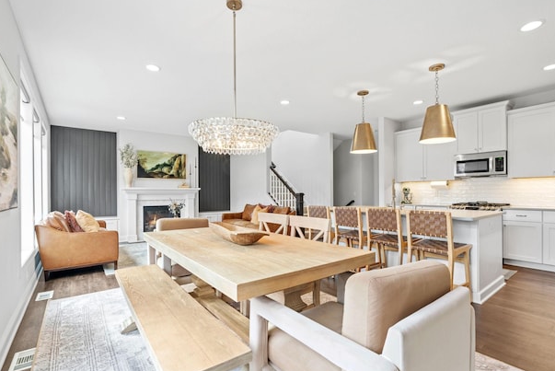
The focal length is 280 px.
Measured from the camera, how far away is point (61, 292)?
10.6 feet

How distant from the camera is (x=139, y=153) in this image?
6.62 metres

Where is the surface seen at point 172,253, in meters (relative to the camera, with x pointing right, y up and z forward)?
(-0.73, -0.48, 1.97)

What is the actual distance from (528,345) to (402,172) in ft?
12.7

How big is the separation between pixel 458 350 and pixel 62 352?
253cm

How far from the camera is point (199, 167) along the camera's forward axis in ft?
25.3

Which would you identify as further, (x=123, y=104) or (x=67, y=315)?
(x=123, y=104)

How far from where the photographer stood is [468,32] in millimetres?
2517

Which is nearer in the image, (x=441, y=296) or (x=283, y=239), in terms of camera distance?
(x=441, y=296)

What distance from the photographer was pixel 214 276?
4.58ft

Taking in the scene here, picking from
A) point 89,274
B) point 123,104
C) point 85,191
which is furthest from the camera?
point 85,191

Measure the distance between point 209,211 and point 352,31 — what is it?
6.29 meters

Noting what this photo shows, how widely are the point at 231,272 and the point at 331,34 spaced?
7.52 ft

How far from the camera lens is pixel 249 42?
8.93 ft

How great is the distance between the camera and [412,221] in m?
2.93

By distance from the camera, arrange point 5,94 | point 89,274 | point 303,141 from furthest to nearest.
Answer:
point 303,141 → point 89,274 → point 5,94

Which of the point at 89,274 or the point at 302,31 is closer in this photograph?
the point at 302,31

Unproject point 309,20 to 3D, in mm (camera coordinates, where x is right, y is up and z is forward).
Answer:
(274, 1396, 2378)

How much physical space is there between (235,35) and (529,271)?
4.87 meters

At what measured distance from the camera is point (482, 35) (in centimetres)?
257

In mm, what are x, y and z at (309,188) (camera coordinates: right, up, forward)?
(849, -74, 7312)

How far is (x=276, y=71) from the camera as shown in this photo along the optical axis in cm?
336

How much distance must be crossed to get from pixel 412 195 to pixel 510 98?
7.44ft
